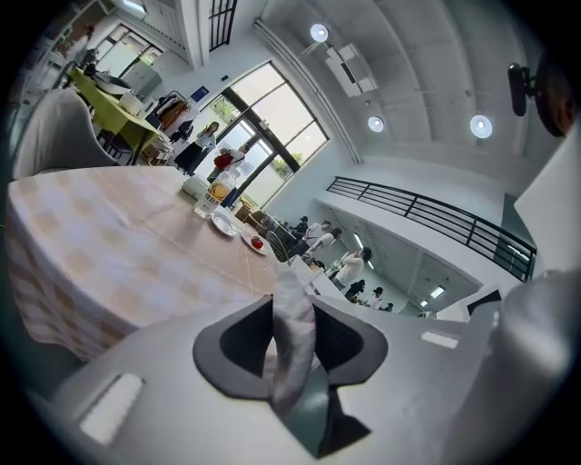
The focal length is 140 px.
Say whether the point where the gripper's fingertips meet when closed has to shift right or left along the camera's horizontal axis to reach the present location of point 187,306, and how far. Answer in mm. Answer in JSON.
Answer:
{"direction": "left", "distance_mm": 150}

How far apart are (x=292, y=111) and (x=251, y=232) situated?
4744 millimetres

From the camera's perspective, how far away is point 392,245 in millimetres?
3454

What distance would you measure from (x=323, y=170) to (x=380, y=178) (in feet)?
6.566

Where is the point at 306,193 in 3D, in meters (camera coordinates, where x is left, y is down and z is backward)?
(-0.580, -1.321, -4.813)

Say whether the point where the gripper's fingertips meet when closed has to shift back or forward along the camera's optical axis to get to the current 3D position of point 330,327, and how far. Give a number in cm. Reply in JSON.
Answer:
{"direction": "back", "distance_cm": 3.8}

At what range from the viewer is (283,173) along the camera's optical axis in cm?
453.1

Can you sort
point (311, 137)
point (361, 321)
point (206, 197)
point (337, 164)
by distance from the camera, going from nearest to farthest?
point (361, 321) → point (206, 197) → point (311, 137) → point (337, 164)

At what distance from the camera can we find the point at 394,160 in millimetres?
3676

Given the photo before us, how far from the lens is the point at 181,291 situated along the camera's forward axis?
6.27 inches

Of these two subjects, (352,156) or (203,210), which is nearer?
(203,210)

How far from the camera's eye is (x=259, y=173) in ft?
13.471

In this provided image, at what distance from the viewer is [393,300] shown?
4500 millimetres

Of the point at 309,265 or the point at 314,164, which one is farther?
the point at 314,164

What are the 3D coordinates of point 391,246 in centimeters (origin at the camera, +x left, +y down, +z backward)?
(-299.9, 47.5, -350.4)

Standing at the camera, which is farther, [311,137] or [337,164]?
[337,164]

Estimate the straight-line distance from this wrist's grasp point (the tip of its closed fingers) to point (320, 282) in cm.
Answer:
76.9

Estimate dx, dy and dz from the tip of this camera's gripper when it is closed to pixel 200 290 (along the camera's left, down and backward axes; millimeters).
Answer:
(156, 45, -81)

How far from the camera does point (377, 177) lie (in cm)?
380.3

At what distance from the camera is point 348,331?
6.1 centimetres

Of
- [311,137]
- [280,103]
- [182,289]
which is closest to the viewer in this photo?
[182,289]

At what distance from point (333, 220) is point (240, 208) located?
146.59 inches

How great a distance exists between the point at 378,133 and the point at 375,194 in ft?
7.589

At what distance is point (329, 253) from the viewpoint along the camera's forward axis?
563.0 centimetres

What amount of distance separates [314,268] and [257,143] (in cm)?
394.7

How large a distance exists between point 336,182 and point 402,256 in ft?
11.348

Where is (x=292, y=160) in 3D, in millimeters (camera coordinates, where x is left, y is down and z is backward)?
(-86, -2382, -4340)
